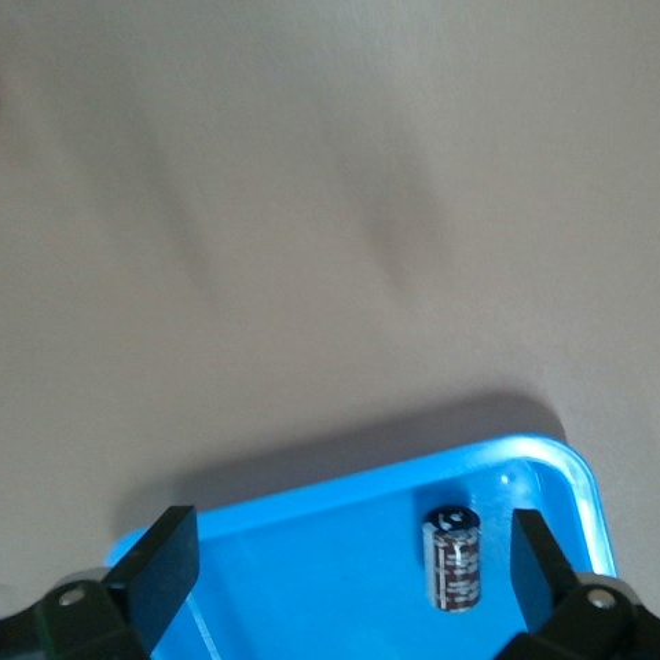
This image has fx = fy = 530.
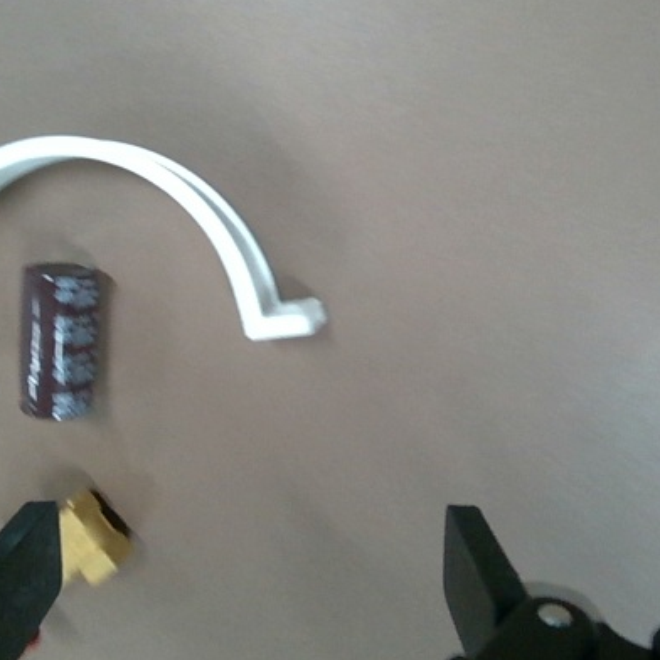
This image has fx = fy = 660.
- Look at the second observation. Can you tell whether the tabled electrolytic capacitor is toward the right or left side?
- left
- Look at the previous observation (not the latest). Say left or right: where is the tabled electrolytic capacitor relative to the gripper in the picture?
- right
